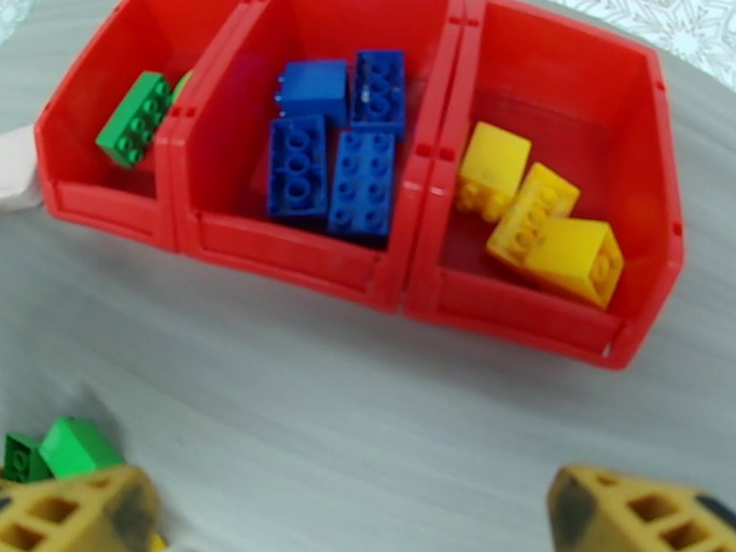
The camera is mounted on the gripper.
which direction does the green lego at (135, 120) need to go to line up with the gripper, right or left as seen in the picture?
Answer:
right
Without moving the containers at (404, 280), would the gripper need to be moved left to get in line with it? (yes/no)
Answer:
no
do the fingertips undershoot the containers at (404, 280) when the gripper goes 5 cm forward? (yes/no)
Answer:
yes
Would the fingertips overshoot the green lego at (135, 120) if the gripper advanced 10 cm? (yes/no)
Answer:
no
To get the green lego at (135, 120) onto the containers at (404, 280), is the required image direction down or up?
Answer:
down
